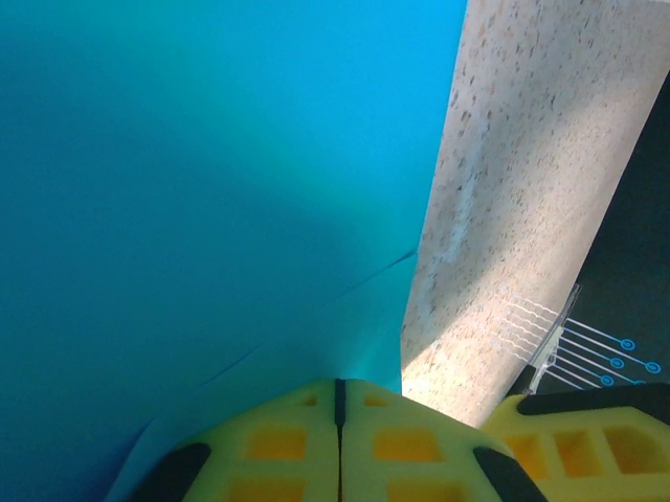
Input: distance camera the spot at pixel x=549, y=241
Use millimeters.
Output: ~255 millimeters
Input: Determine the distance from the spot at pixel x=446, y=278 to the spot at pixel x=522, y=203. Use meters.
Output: ~0.063 meters
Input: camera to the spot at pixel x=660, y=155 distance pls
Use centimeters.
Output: ~48.6 centimeters
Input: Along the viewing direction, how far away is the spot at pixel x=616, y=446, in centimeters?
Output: ~9.4 centimeters
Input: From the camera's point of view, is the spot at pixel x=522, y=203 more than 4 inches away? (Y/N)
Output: Y
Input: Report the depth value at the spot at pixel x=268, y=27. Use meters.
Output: ~0.047 meters
